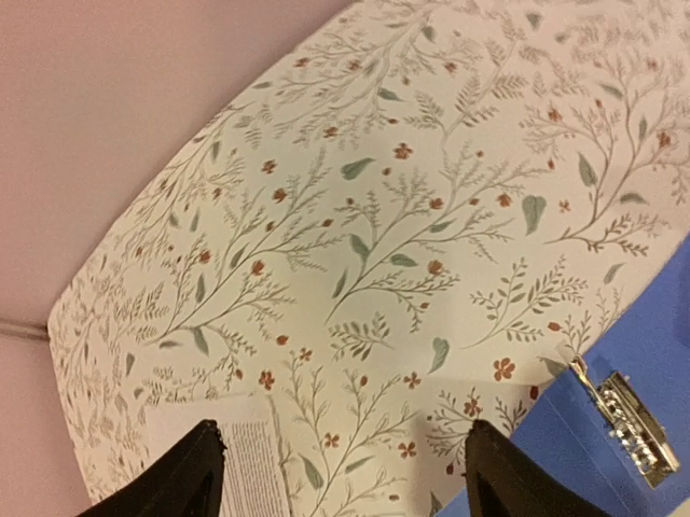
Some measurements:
Suppose another picture is butted against this photo's right edge. Is the metal clip nearer that shared border than the opposite edge? Return JSON.
=> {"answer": "yes"}
Quick one, camera's view: which side of the metal clip is closer to the gripper, left or right? Return JSON.
=> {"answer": "left"}
